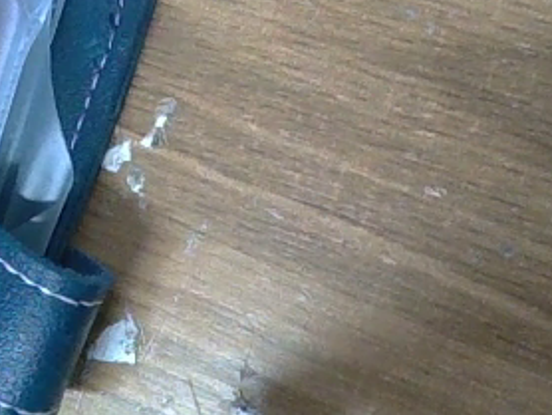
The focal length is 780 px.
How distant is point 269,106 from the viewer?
0.100 meters

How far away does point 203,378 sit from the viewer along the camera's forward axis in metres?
0.104

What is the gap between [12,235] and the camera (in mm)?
106

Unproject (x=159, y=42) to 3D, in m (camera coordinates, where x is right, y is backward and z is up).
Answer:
(-0.016, -0.105, 0.022)

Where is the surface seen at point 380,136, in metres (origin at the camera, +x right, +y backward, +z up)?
(0.013, -0.095, 0.009)

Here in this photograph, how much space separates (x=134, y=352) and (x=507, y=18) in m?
0.065

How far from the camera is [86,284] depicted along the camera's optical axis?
0.098 meters

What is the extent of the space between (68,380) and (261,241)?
0.032 m

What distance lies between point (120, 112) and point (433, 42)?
0.043 metres

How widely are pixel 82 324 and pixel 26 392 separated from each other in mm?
11

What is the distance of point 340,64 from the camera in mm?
97

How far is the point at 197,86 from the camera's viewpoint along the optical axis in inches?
4.08

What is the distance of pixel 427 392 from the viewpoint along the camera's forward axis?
3.68 inches

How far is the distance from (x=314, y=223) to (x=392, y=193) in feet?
0.035

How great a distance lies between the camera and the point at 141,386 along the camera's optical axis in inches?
4.24

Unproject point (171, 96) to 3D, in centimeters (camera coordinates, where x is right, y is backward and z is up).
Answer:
(-1.4, -10.5, 1.5)

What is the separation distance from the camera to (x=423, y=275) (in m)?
0.093

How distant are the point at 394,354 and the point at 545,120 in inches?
1.29
